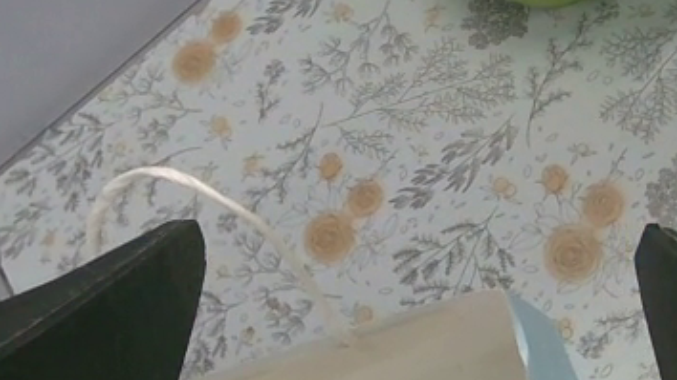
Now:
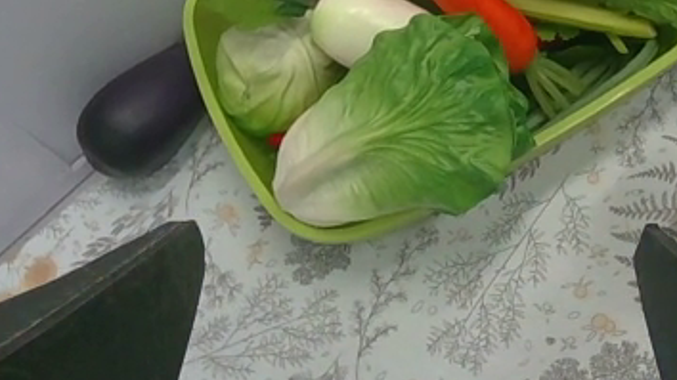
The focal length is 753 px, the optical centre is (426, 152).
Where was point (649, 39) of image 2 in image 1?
out of view
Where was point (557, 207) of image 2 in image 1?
out of view
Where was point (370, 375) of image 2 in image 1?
[541, 135]
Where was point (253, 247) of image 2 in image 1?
[430, 11]
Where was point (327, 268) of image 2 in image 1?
[504, 34]
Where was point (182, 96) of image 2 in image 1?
out of view
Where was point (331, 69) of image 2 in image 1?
out of view
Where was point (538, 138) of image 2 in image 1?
out of view
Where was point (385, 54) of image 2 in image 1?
out of view
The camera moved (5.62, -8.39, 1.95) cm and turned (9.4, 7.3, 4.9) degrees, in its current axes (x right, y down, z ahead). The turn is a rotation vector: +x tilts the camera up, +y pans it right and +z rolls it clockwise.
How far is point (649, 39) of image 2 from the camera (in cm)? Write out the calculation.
Same point in image 1: out of view, so can't triangulate
Depth by eye ≈ 53.5 cm
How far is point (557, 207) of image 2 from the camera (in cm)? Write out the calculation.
Same point in image 1: out of view, so can't triangulate
Depth by eye ≈ 56.5 cm
